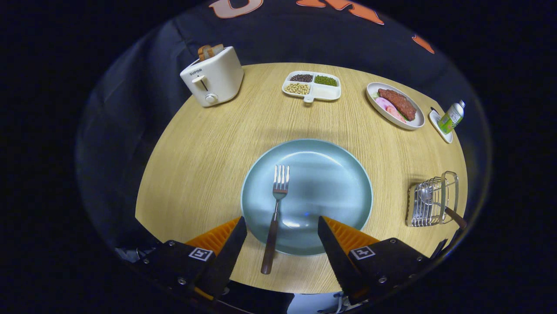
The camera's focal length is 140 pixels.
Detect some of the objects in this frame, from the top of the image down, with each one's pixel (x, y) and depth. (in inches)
- white toaster: [216, 80]; 10.3 in
- white divided dish: [318, 91]; 12.4 in
- fork with brown handle: [281, 176]; 9.4 in
- light blue plate: [326, 179]; 9.0 in

